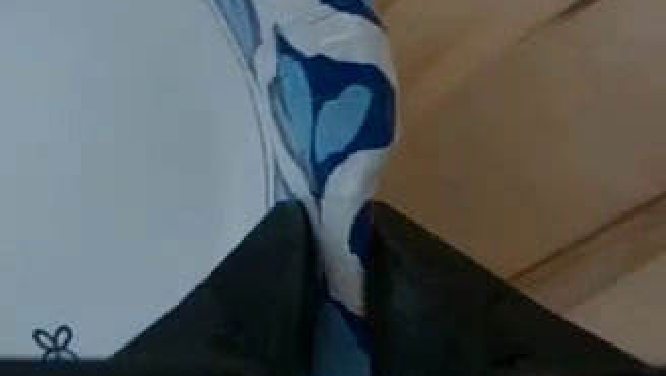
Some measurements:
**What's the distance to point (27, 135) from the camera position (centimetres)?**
12.9

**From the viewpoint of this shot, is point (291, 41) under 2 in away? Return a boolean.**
false

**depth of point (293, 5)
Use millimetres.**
84

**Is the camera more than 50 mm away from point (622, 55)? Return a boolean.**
true

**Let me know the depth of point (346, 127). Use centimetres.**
8.7

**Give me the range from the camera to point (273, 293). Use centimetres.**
7.4

